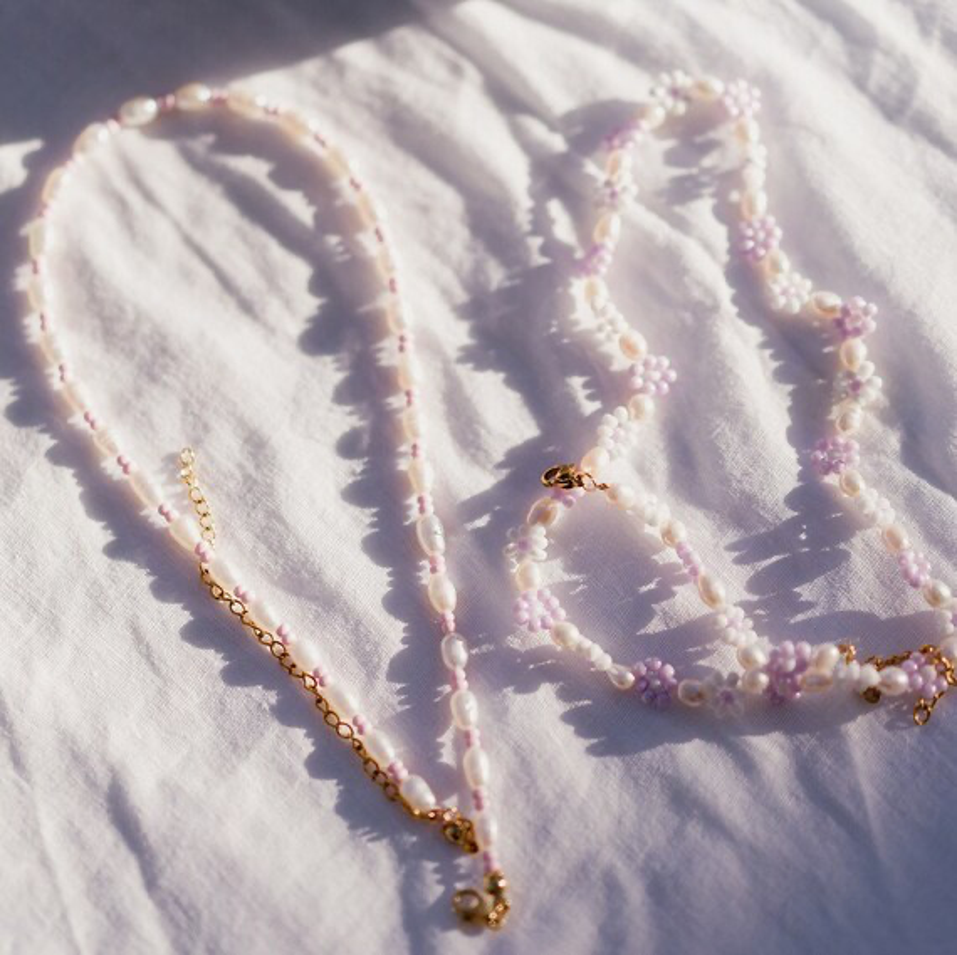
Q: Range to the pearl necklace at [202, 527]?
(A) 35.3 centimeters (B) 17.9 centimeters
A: (A)
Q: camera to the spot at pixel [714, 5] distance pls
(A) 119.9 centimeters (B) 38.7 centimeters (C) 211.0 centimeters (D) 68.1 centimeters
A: (B)
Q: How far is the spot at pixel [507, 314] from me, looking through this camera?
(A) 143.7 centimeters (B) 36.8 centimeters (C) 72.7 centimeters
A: (B)
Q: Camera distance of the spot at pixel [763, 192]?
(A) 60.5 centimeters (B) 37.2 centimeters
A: (B)
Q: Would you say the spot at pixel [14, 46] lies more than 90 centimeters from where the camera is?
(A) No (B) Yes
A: (A)
